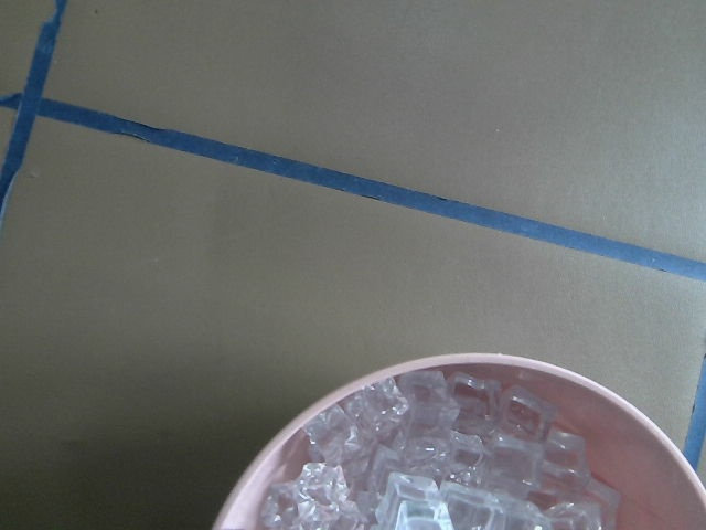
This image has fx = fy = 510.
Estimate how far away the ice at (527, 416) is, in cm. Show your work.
Physical size ≈ 2.5 cm
Endpoints: (499, 404), (549, 425)
Size in pixels = √((549 - 499)² + (425 - 404)²) = 54 px
Distance = focal length × physical size / size in pixels = 510 × 2.5 / 54 = 23.6 cm
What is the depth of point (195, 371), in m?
0.28
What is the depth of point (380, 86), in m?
0.28
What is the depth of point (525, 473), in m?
0.23
